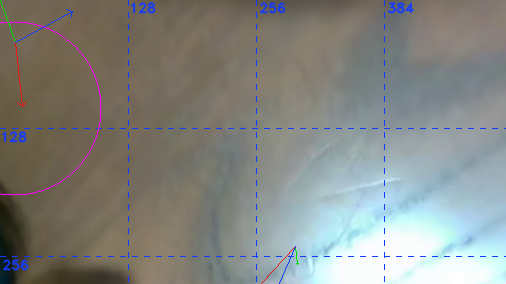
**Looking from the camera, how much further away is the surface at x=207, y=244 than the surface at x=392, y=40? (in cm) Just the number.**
3.3

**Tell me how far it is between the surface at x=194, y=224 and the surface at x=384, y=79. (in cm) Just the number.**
8.5

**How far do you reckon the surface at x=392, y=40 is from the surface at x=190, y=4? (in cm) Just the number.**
6.5

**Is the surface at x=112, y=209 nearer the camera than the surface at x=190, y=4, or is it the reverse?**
surface at x=190, y=4

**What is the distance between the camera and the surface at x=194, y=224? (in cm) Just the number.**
20.9

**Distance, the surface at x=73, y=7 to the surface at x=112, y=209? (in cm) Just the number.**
8.0

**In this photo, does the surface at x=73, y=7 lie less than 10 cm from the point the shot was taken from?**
no

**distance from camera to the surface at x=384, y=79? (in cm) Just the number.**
18.1

